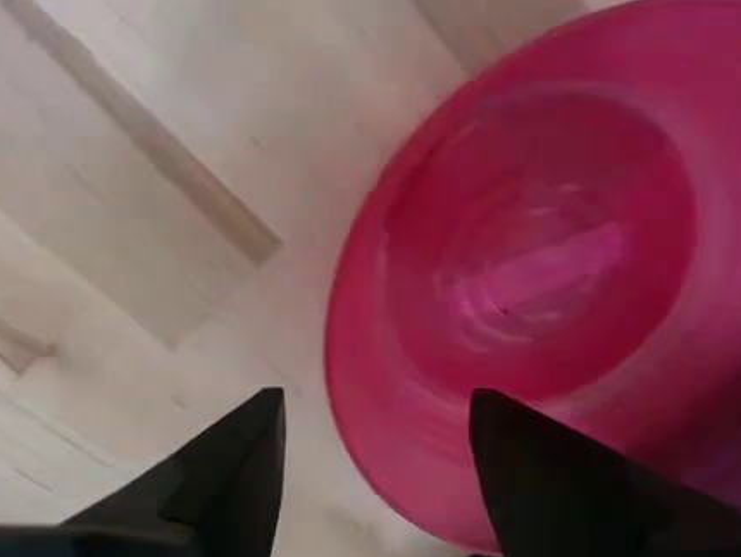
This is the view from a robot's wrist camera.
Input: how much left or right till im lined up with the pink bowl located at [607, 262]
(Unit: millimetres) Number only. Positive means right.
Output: 64
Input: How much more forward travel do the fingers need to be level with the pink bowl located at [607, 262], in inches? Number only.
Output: 1.8
